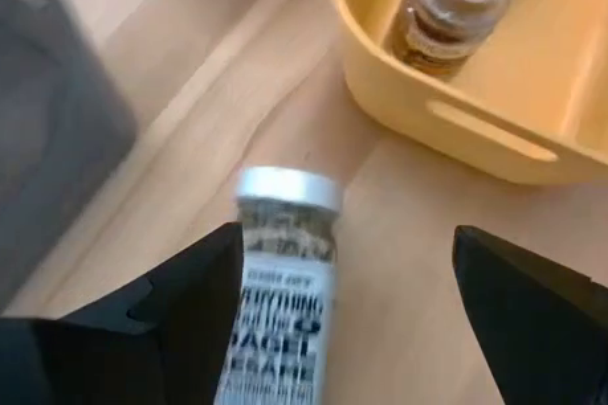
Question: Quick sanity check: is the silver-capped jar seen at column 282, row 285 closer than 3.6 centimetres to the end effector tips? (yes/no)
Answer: no

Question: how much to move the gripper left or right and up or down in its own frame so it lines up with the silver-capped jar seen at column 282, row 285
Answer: 1.6 centimetres to the left / 3.2 centimetres down

